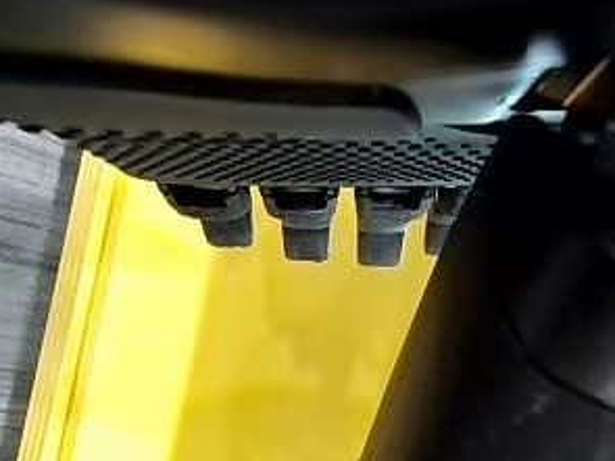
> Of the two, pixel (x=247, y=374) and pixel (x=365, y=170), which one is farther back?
pixel (x=247, y=374)
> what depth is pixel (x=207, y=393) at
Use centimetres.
50.9
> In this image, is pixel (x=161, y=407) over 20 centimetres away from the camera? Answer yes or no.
yes
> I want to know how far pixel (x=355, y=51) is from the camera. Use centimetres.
5.9
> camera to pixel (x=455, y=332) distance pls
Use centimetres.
7.0
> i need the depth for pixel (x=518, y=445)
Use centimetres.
6.7
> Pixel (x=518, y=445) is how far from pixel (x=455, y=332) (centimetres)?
1.4
